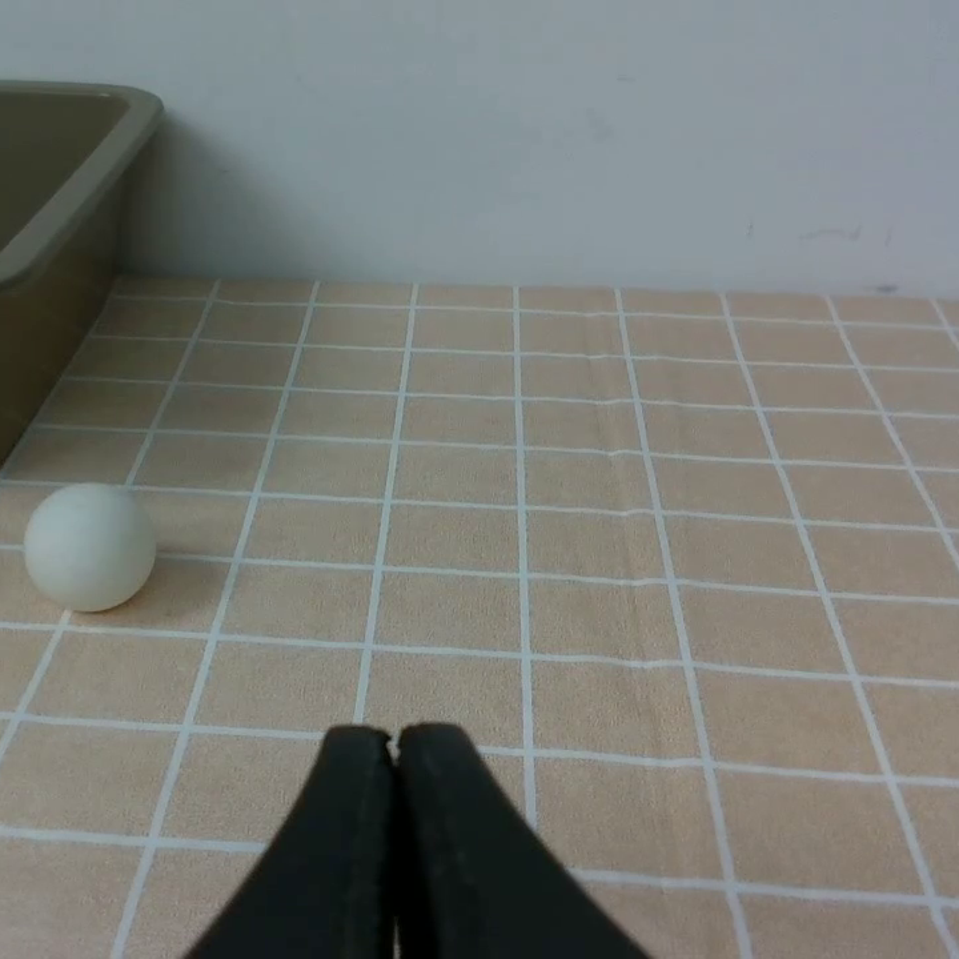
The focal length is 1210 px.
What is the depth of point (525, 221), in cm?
57.8
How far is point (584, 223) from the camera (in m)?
0.58
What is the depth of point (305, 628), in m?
0.38
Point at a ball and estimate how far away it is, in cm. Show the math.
Pixel: (89, 544)
Opposite edges: (44, 593), (135, 501)
Size in the image = √((135 − 44)² + (593 − 501)²) = 129 px
Actual size ≈ 3.9 cm
Depth = focal length × actual size / size in the image = 1210 × 3.9 / 129 = 36.6 cm
